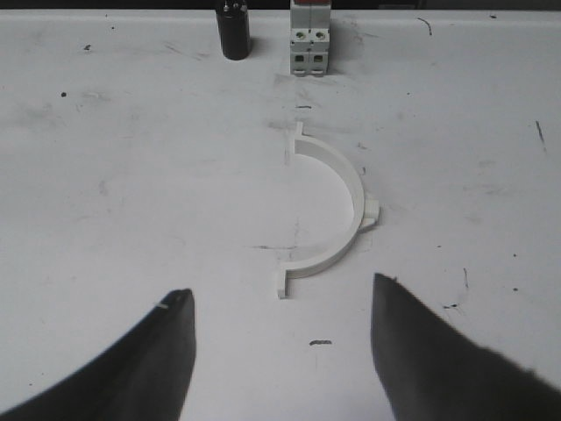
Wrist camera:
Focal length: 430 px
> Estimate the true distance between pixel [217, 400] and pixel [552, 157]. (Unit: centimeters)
33.4 cm.
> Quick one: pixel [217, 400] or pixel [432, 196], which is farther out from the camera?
Pixel [432, 196].
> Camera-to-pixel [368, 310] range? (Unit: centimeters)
31.5 cm.
